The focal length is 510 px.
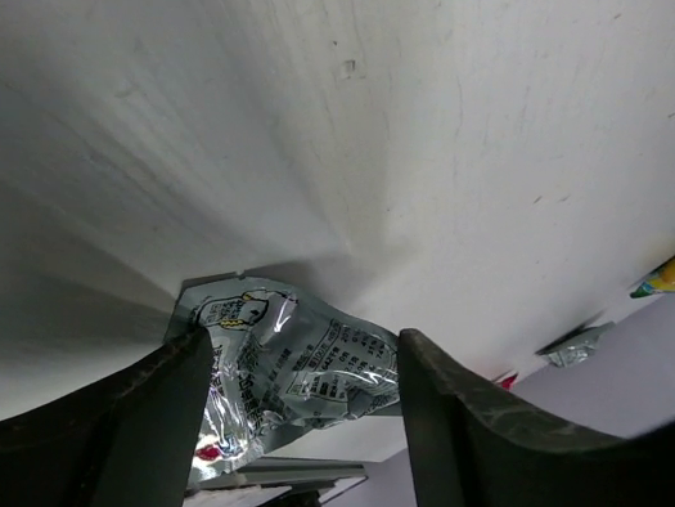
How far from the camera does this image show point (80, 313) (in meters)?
0.11

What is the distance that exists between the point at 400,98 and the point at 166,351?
76 mm

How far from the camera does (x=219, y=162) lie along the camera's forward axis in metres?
0.10

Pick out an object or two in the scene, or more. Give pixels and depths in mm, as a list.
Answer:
- crumpled silver-grey packet [304, 358]: 152 mm

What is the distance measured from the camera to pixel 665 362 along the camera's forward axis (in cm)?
79.2

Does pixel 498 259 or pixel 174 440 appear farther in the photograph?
pixel 498 259

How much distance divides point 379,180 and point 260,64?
0.173 feet

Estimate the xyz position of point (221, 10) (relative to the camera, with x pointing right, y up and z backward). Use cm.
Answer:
(-1.7, 3.4, -7.3)

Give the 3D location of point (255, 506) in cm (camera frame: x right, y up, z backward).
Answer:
(-8.8, -27.0, -52.1)

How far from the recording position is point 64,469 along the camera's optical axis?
2.48 inches

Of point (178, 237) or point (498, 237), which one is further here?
point (498, 237)

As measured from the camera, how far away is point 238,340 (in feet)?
0.47

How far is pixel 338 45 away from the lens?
0.09 metres

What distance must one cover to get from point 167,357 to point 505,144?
10.7 centimetres

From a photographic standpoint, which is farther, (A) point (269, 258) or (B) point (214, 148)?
(A) point (269, 258)

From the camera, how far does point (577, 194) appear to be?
211 mm

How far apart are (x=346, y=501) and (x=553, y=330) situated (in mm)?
526

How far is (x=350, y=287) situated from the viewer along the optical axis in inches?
6.80
